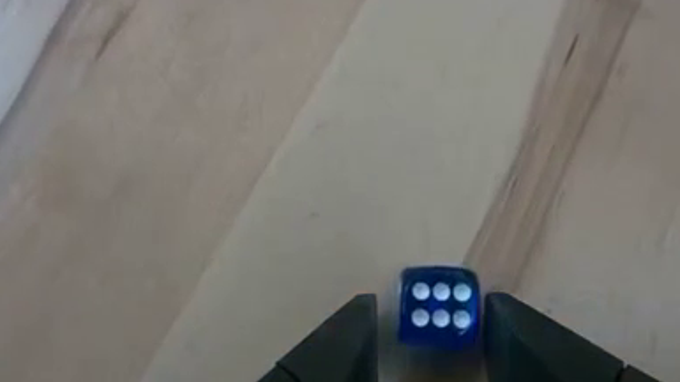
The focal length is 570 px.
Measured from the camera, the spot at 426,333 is 4.0 inches away.
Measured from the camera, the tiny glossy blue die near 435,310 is 3.9 inches away.
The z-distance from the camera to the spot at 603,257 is 4.3 inches.
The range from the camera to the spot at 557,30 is 4.8 inches.
